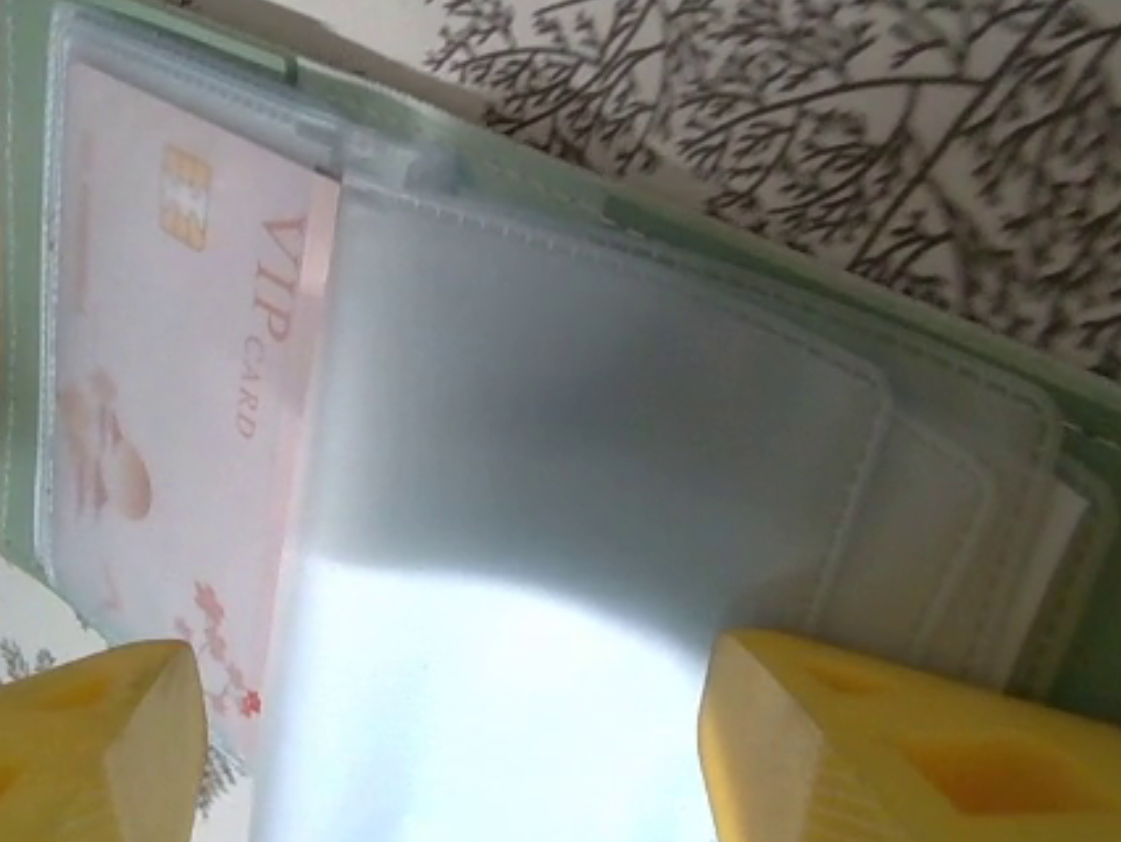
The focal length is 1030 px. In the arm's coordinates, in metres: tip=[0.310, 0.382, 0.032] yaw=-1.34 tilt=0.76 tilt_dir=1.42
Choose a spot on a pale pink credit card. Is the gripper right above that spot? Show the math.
Pale pink credit card: at (169, 372)
Where the gripper would land: (571, 614)
Error right in the picture ≈ -0.067 m
Error up in the picture ≈ 0.016 m
Picture right, in the arm's axes = (cos(yaw), sin(yaw)) = (cos(-1.34), sin(-1.34)) = (0.229, -0.973)
Picture up, in the arm's axes = (-sin(yaw), cos(yaw)) = (0.973, 0.229)
Move = error right * picture right + error up * picture up = -0.067 * (0.229, -0.973) + 0.016 * (0.973, 0.229) = (0.000, 0.069) m
Goal = tip + move = (0.310, 0.382) + (0.000, 0.069) = (0.310, 0.451) m
Distance to move = sqrt(0.000^2 + 0.069^2) = 0.069 m
Lined up (within 0.02 m)? 0.069 >= 0.02, so no
